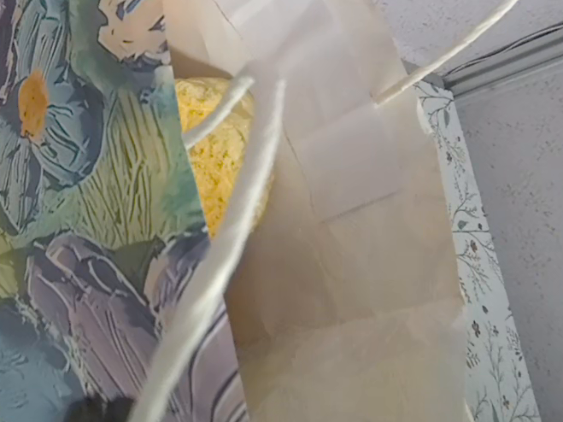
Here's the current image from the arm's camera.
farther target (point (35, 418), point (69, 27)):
Point (35, 418).
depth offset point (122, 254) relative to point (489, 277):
-73.4 centimeters.
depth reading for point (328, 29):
23.7 centimeters.
